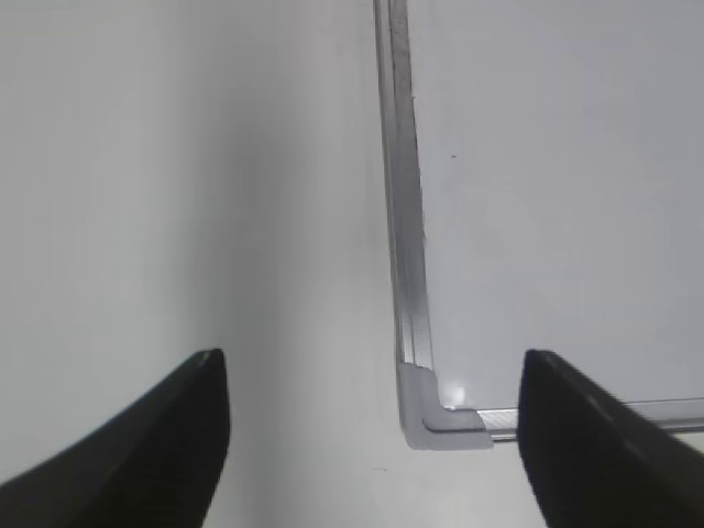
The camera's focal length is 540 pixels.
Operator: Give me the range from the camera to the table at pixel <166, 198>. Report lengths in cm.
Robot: approximately 33.7 cm
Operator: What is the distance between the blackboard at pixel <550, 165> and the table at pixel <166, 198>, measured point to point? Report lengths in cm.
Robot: approximately 23.7 cm
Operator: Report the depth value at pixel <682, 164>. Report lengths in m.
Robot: approximately 0.331 m
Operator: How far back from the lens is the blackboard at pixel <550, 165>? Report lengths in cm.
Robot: approximately 33.2 cm
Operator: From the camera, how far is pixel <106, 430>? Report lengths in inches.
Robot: approximately 3.4 in
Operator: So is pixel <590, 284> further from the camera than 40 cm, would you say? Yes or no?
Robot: no
